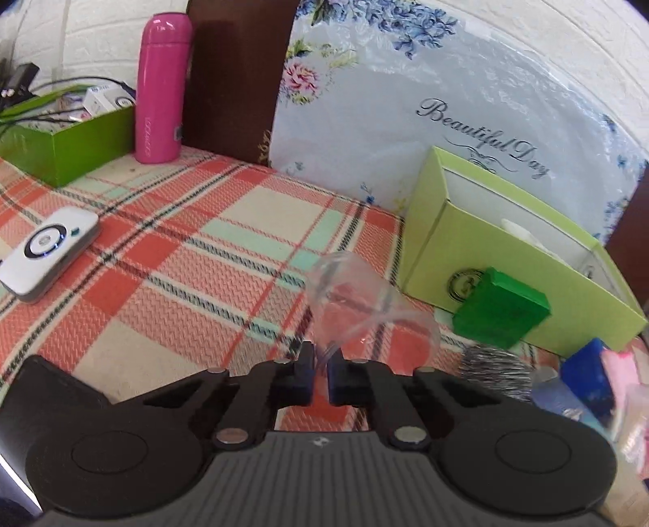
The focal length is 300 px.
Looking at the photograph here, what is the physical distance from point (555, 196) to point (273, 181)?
1.137 ft

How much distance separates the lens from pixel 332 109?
0.301 metres

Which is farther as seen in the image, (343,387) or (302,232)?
(302,232)

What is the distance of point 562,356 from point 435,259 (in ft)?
0.626

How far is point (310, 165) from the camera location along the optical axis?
13.94 inches

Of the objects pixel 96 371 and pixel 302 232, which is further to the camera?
pixel 302 232

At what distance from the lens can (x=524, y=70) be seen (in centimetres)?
21.1

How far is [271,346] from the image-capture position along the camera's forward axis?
179 mm

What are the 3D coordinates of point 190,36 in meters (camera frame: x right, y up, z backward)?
(-0.153, 0.280, -0.247)

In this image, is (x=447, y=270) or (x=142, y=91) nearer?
(x=447, y=270)

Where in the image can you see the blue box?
[590,367]

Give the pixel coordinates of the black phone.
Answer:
[36, 389]

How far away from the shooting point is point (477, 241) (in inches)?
7.44

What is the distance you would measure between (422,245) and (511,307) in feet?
0.272

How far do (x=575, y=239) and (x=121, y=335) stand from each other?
19.14 inches

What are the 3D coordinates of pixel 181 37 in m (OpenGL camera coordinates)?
(-0.158, 0.271, -0.236)

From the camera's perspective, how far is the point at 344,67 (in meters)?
0.267

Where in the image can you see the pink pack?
(623,367)

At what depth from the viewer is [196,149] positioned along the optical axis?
0.374 m

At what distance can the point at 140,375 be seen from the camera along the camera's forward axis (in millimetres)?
140
